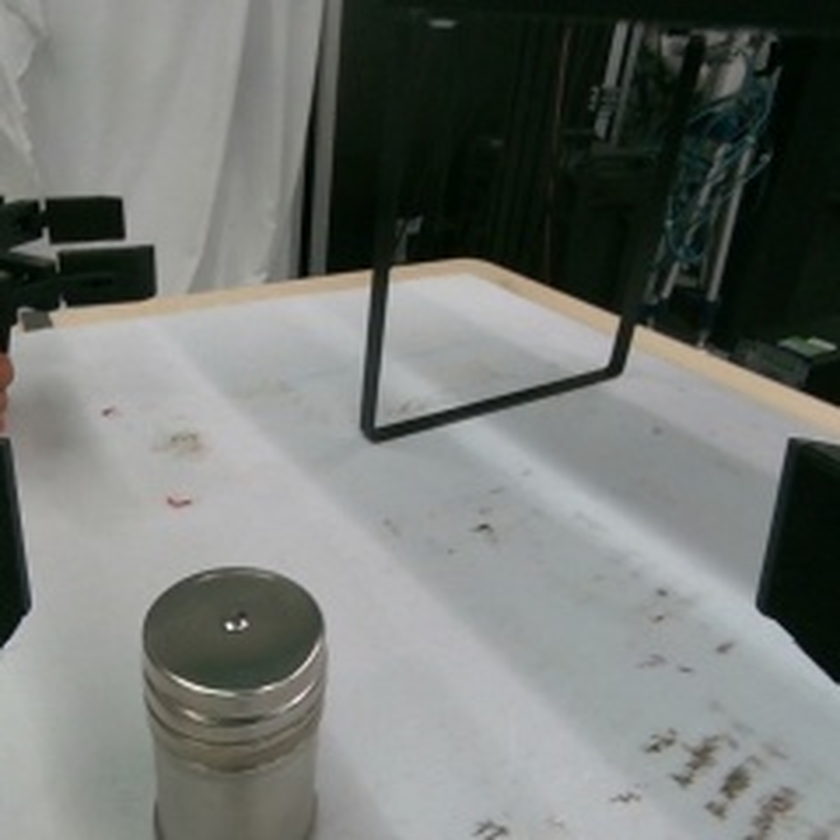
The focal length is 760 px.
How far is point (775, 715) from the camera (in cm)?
25.3
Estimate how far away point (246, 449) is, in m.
0.386
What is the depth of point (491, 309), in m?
0.591
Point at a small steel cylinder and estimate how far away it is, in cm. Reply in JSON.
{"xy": [232, 698], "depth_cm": 15.3}
